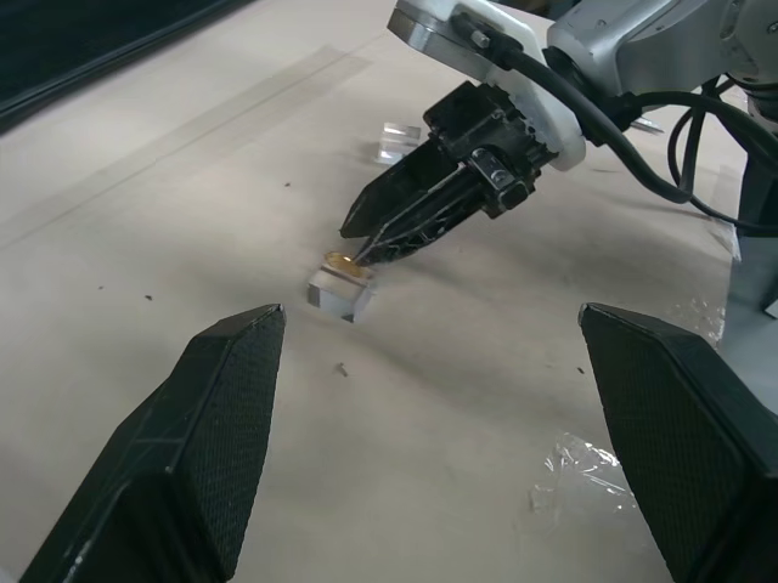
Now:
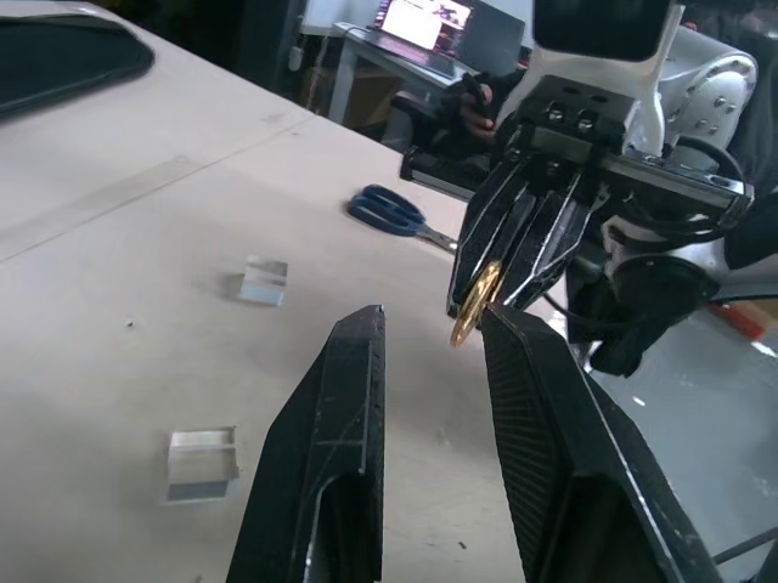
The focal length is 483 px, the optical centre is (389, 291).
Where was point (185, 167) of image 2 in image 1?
[330, 56]
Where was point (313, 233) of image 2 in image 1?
hidden
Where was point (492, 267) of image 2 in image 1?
moved
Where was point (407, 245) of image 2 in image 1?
hidden
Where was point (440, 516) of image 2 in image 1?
[560, 347]
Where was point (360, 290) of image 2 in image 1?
hidden
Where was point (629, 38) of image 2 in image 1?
out of view
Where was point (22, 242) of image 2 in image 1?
[206, 126]
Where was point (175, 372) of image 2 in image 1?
[323, 219]
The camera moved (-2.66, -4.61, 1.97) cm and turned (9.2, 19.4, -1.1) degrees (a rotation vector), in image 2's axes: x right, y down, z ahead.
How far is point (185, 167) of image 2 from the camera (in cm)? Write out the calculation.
In image 1: (330, 56)
Lens distortion: small
With the camera's turn undone = (330, 56) rotated by (-9.2, -19.4, 1.1) degrees = (164, 125)
Shift in y = 125 - 167 = -42 px
Pixels from centre = 125 - 291 = -166 px
Depth = (focal length × move down - pixels from centre × move ahead) / shift = (483 × (-4.61) - (-166) × 1.97) / (-42) = (-2226.63 - (-327.02)) / (-42) = -1899.61 / (-42) = 45.2 cm
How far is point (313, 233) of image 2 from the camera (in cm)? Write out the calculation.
In image 1: hidden, so can't triangulate
Estimated depth ≈ 43.0 cm
